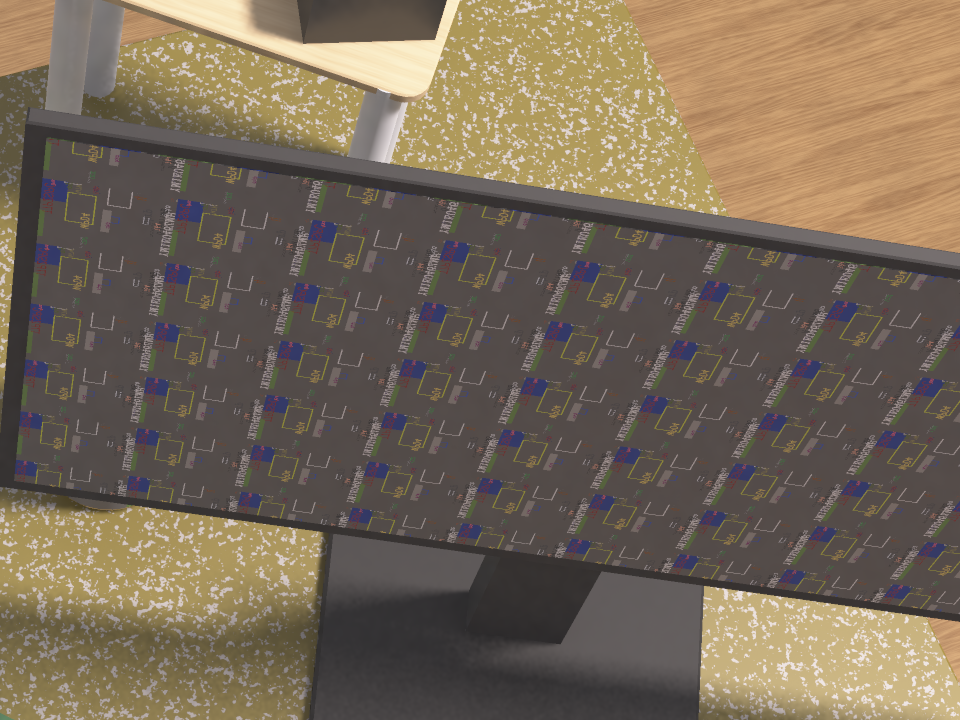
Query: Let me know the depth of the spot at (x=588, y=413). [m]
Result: Around 1.39 m.
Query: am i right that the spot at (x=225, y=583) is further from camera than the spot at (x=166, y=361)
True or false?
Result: True.
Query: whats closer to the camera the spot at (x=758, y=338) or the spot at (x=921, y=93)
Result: The spot at (x=758, y=338).
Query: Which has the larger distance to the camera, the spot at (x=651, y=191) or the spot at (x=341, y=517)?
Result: The spot at (x=651, y=191).
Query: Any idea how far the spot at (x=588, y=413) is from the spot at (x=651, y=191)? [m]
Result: Around 0.47 m.
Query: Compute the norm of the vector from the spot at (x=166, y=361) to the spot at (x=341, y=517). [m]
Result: Around 0.18 m.
